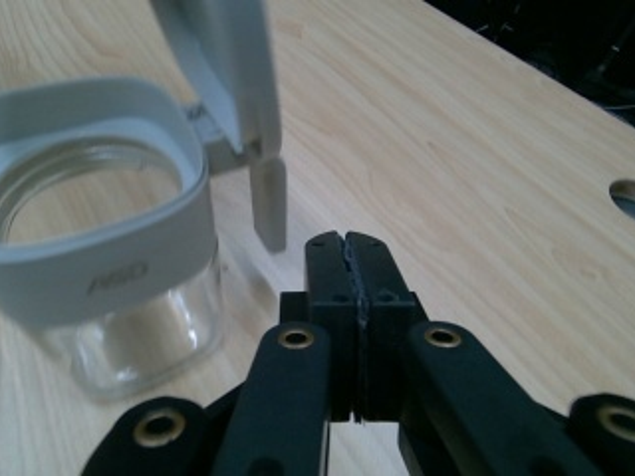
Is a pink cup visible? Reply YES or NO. NO
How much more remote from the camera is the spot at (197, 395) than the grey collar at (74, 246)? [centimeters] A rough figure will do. about 8 cm
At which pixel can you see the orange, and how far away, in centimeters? no orange visible
